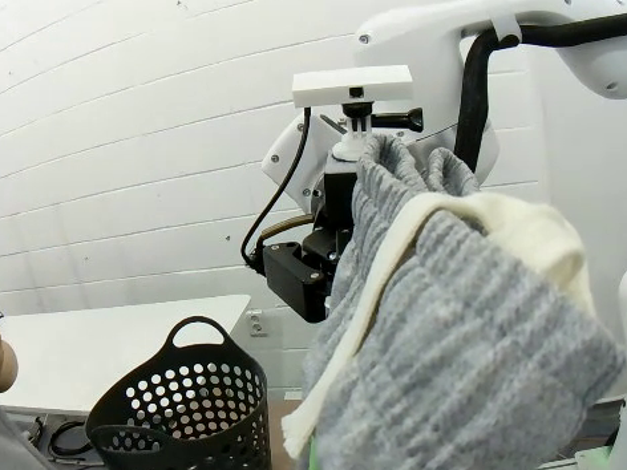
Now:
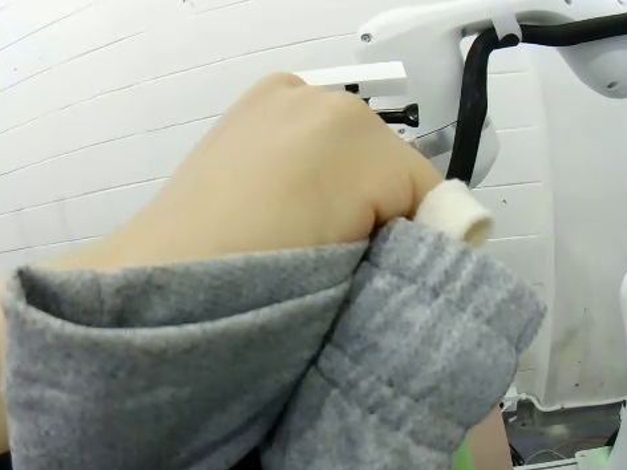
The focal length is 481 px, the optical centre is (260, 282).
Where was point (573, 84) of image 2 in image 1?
[569, 83]
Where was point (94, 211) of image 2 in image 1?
[91, 215]
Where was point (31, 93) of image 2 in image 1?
[26, 97]
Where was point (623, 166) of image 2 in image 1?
[620, 165]
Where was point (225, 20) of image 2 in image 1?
[220, 22]
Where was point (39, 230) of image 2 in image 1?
[35, 234]
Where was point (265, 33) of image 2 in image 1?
[260, 35]
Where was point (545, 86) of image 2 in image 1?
[541, 86]
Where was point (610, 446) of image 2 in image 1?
[609, 446]
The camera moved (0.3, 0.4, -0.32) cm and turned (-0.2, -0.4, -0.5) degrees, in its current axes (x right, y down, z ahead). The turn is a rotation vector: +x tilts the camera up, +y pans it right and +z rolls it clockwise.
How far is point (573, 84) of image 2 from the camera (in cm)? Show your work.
In image 1: (569, 83)
Lens distortion: too large to triangulate
Depth ~ 129.9 cm
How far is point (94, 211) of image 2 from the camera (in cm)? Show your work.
In image 1: (91, 215)
Lens distortion: too large to triangulate
Depth ~ 191.7 cm
